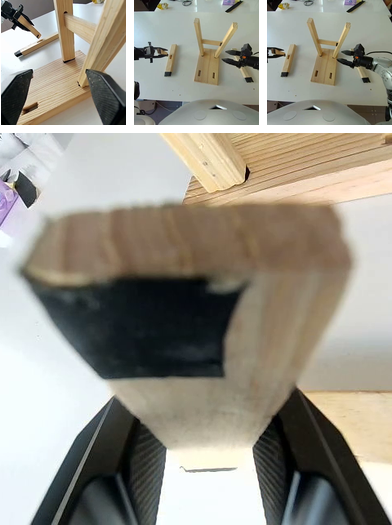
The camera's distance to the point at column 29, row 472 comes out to 21.5 cm.
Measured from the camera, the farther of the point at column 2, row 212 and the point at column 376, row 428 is the point at column 2, row 212.
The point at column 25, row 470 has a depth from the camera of 21.8 cm.
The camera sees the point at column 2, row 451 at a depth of 24.5 cm.
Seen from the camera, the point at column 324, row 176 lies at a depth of 18.6 cm.
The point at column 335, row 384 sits 13.6 cm from the camera.
